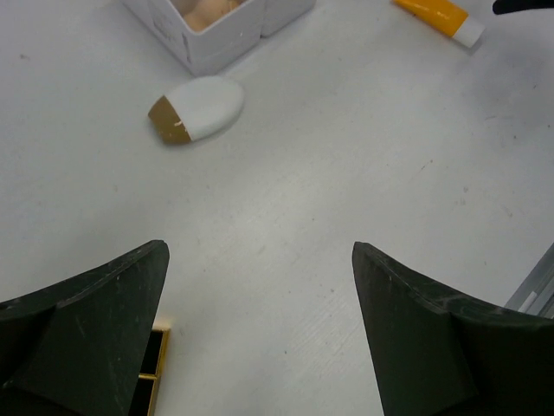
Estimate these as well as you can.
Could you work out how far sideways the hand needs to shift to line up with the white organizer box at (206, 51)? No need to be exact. Approximately 2 inches left.
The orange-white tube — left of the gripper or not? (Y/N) N
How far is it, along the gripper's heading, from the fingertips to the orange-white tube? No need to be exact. About 14 inches, forward only.
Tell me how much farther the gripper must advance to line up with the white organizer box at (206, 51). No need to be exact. The white organizer box at (206, 51) is 10 inches ahead.
